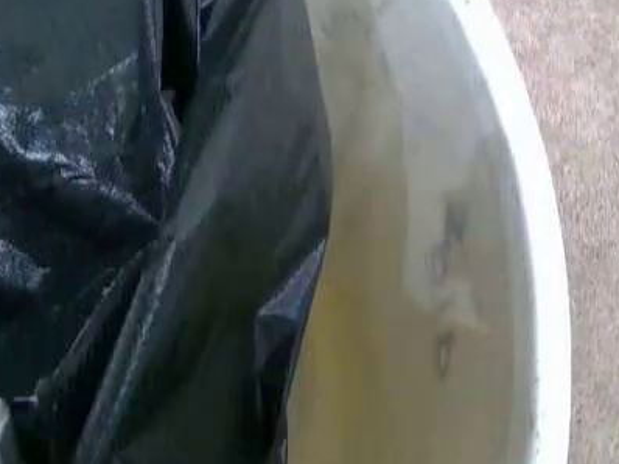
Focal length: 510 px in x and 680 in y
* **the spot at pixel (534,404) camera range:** 12.6 cm.
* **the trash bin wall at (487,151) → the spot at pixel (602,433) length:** 34.3 cm.
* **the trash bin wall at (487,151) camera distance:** 14.9 cm.
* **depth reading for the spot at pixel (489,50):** 14.4 cm.
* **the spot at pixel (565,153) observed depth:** 45.8 cm.
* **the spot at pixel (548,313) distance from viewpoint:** 12.9 cm.
